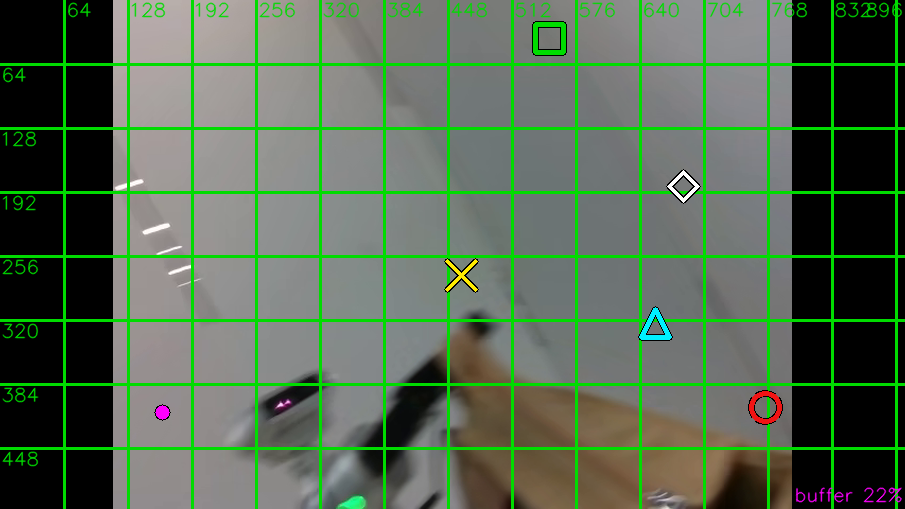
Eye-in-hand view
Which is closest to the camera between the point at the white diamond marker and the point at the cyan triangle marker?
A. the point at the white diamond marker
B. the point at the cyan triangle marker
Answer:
A
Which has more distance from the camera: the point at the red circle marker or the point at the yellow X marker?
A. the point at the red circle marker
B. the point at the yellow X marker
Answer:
B
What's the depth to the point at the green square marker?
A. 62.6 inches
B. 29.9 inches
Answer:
B
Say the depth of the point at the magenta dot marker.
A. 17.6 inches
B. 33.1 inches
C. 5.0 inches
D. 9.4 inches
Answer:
B
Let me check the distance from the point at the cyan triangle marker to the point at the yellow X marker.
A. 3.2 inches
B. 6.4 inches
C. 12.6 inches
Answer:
C
